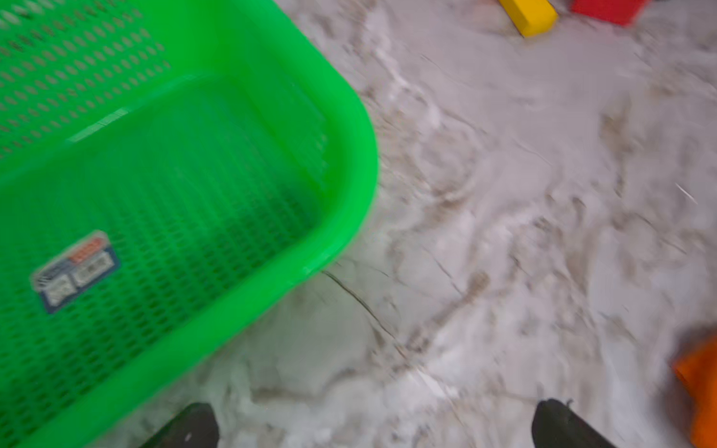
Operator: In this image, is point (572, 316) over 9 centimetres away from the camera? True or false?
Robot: true
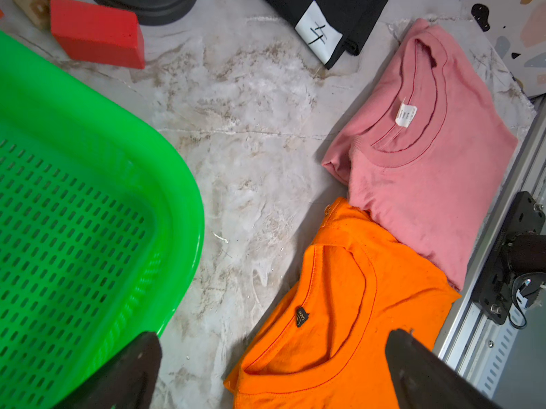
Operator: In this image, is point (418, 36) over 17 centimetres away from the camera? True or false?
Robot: true
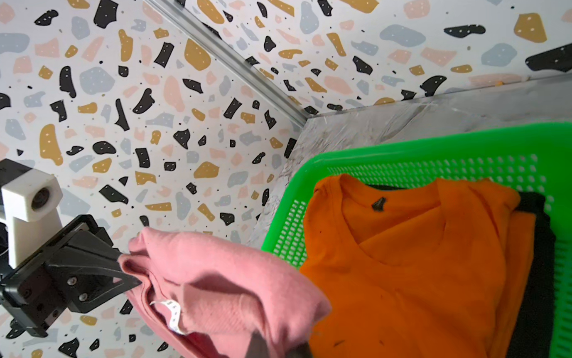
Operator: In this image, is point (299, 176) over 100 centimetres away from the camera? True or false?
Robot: false
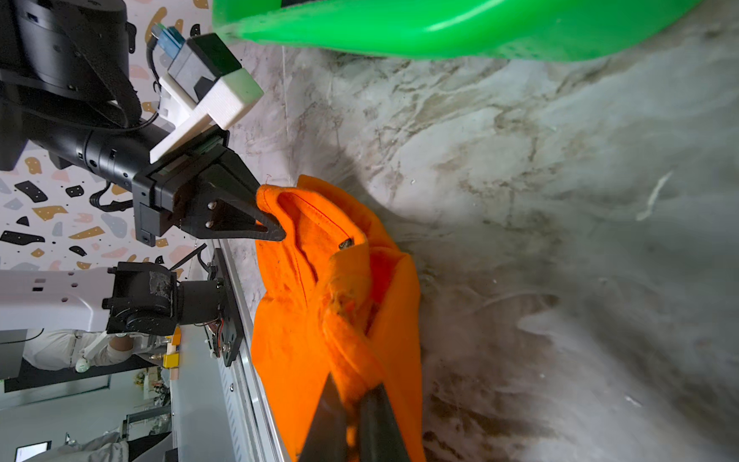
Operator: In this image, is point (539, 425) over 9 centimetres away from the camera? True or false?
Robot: true
